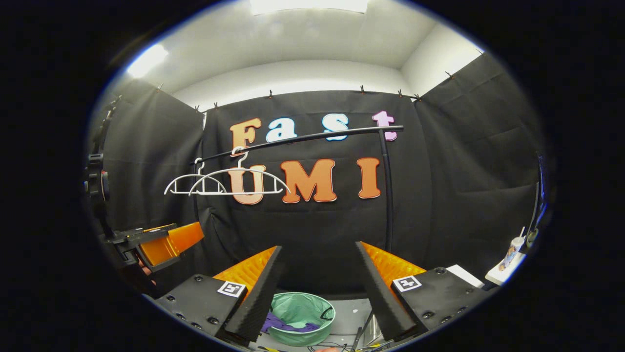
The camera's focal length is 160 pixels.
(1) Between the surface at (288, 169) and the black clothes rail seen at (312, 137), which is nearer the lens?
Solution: The black clothes rail seen at (312, 137) is closest.
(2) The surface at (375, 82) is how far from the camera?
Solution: The surface at (375, 82) sits about 59.6 inches away.
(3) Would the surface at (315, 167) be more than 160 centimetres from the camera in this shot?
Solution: No
